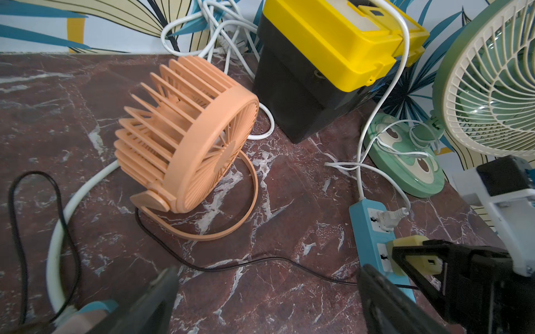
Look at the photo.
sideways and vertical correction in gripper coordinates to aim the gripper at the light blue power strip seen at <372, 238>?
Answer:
Right by 14.9 cm; down by 11.6 cm.
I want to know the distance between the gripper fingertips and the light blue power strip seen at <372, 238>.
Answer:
23.0 cm.
